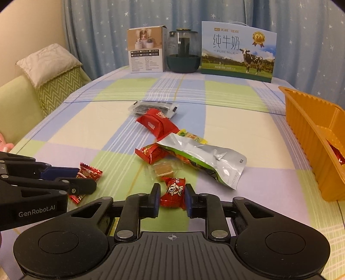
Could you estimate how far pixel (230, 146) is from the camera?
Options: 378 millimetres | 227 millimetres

227 millimetres

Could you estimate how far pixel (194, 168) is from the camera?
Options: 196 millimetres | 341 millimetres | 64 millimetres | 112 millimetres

196 millimetres

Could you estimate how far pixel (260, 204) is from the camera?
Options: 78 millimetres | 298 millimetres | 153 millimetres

153 millimetres

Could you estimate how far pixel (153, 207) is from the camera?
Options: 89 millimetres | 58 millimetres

89 millimetres

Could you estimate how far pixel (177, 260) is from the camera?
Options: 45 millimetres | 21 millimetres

45 millimetres

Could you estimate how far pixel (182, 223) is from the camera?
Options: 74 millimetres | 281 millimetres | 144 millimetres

144 millimetres

